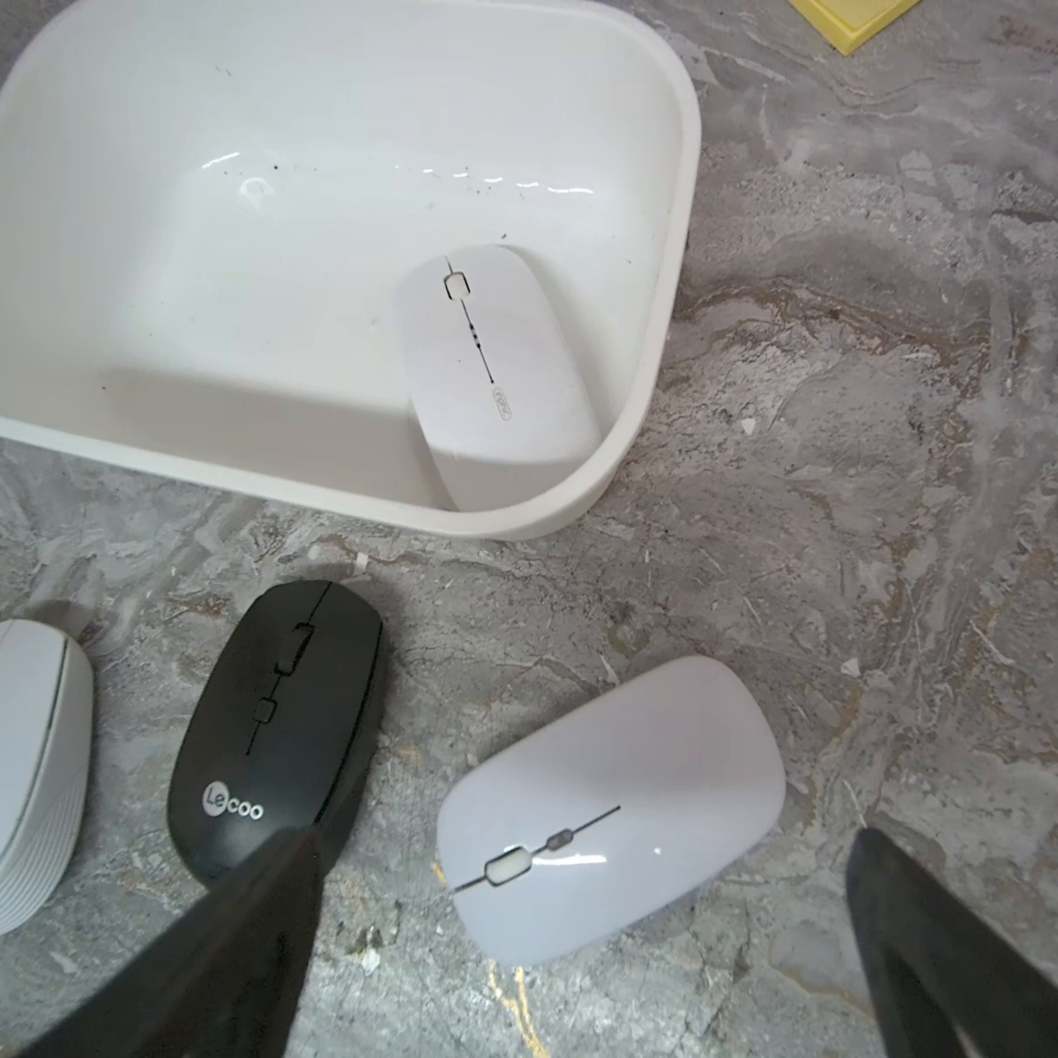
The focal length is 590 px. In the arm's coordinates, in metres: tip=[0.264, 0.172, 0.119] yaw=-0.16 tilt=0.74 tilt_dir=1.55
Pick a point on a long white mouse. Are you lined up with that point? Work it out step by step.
Long white mouse: at (502, 406)
Where the gripper would land if lowered straight down: (624, 781)
Error right in the picture ≈ -0.039 m
Error up in the picture ≈ 0.112 m
Picture right, in the arm's axes = (cos(yaw), sin(yaw)) = (cos(-0.16), sin(-0.16)) = (0.987, -0.159)
Picture up, in the arm's axes = (-sin(yaw), cos(yaw)) = (0.159, 0.987)
Move = error right · picture right + error up · picture up = -0.039 · (0.987, -0.159) + 0.112 · (0.159, 0.987) = (-0.021, 0.117) m
Target = tip + move = (0.264, 0.172) + (-0.021, 0.117) = (0.243, 0.289) m
Length of the move = √((-0.021)² + 0.117²) = 0.119 m
Lined up (within 0.02 m)? 0.119 ≥ 0.02, so no
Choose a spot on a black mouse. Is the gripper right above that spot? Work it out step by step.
Black mouse: at (279, 743)
Where the gripper would land if lowered straight down: (624, 781)
Error right in the picture ≈ -0.109 m
Error up in the picture ≈ 0.010 m
Picture right, in the arm's axes = (cos(yaw), sin(yaw)) = (cos(-0.16), sin(-0.16)) = (0.987, -0.159)
Picture up, in the arm's axes = (-sin(yaw), cos(yaw)) = (0.159, 0.987)
Move = error right · picture right + error up · picture up = -0.109 · (0.987, -0.159) + 0.010 · (0.159, 0.987) = (-0.106, 0.027) m
Target = tip + move = (0.264, 0.172) + (-0.106, 0.027) = (0.158, 0.199) m
Length of the move = √((-0.106)² + 0.027²) = 0.109 m
Lined up (within 0.02 m)? 0.109 ≥ 0.02, so no
